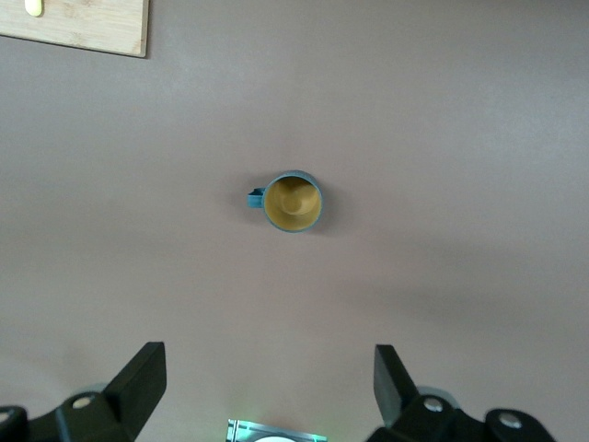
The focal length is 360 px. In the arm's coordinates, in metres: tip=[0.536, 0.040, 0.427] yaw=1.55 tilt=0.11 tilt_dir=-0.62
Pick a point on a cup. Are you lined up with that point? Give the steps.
Cup: at (291, 202)
Spot straight below the gripper: (304, 204)
Offset right in the picture ≈ -0.021 m
Offset up in the picture ≈ 0.005 m
Picture right, in the arm's axes = (cos(yaw), sin(yaw)) = (cos(1.55), sin(1.55)) = (0.021, 1.000)
Picture up, in the arm's axes = (-sin(yaw), cos(yaw)) = (-1.000, 0.021)
Move = offset right × picture right + offset up × picture up = -0.021 × (0.021, 1.000) + 0.005 × (-1.000, 0.021) = (-0.005, -0.021) m
New position = tip + move = (0.536, 0.040) + (-0.005, -0.021) = (0.531, 0.019) m
Length of the move = √((-0.005)² + (-0.021)²) = 0.022 m
Lined up (within 0.02 m)? 0.022 ≥ 0.02, so no
